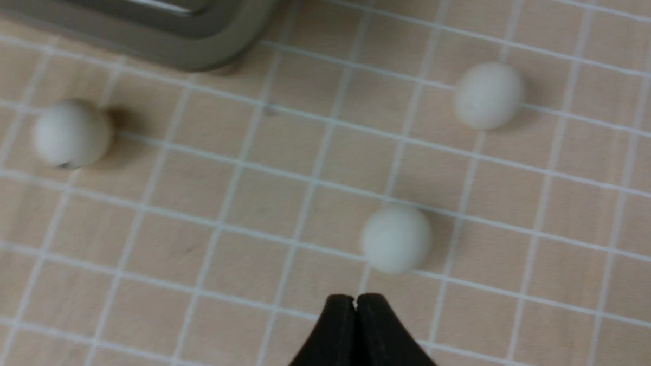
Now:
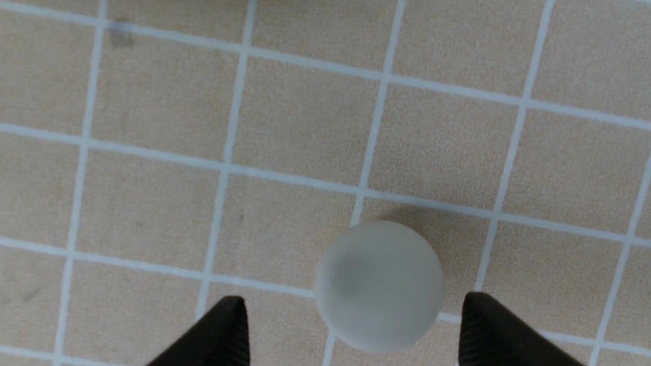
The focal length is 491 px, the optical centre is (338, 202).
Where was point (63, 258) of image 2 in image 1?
[215, 227]
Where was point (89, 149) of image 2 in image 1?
[242, 167]
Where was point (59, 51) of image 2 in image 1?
[233, 117]
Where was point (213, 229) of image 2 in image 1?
[303, 214]
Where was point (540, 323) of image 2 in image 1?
[491, 282]
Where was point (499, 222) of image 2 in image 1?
[461, 219]
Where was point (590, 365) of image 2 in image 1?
[523, 311]
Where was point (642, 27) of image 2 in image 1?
[535, 121]
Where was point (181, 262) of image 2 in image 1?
[283, 232]
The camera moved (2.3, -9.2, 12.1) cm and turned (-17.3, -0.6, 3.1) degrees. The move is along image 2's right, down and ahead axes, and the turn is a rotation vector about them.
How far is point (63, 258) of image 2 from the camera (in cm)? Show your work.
In image 1: (215, 227)
Lens distortion: small
Corrected for the turn = (215, 227) rotated by (17.3, 0.6, -3.1) degrees = (214, 83)
Shift in y = 83 - 258 = -175 px
Pixels from centre = 83 - 202 = -119 px
Depth = (focal length * move down - pixels from centre * move ahead) / shift = (491 * (-9.2) - (-119) * 12.1) / (-175) = (-4517.2 - (-1439.9)) / (-175) = -3077.3 / (-175) = 17.6 cm
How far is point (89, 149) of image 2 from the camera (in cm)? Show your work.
In image 1: (242, 167)
Lens distortion: small
Corrected for the turn = (242, 167) rotated by (17.3, 0.6, -3.1) degrees = (235, 16)
Shift in x = 235 - 89 = 146 px
Pixels from centre = 235 - 338 = -103 px
Depth = (focal length * move right - pixels from centre * move ahead) / shift = (491 * 2.3 - (-103) * 12.1) / 146 = (1129.3 - (-1246.3)) / 146 = 2375.6 / 146 = 16.3 cm
